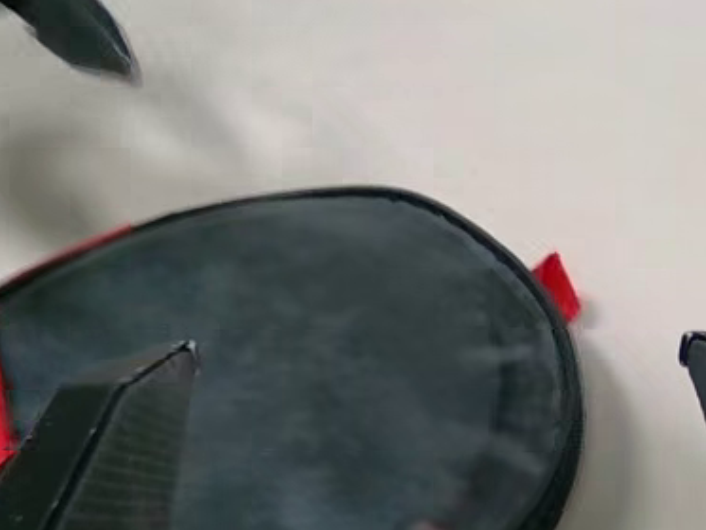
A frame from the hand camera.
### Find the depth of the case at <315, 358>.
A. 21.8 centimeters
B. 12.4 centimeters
A

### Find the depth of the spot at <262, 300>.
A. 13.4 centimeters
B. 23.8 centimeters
B

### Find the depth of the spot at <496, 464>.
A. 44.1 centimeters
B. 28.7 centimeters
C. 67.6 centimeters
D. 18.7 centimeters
D

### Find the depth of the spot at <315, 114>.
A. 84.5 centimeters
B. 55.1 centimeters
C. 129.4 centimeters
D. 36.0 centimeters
D

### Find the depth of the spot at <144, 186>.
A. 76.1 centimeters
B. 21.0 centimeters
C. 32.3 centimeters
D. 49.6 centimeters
C

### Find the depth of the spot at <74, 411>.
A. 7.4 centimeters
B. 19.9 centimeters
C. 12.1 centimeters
A

